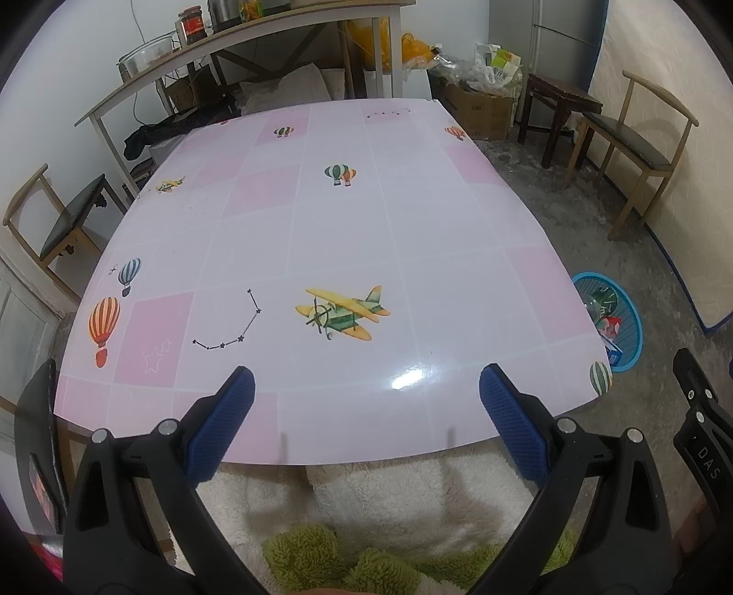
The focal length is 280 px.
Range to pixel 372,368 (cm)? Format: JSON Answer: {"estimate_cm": 18.1}
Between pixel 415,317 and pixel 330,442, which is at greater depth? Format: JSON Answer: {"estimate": "pixel 415,317"}
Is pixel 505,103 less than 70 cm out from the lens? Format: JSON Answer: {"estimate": false}
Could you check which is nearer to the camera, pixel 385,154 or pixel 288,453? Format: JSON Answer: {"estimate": "pixel 288,453"}
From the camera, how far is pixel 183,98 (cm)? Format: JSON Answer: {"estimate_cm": 104.4}
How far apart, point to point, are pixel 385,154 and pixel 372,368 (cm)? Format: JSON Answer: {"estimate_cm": 28.0}
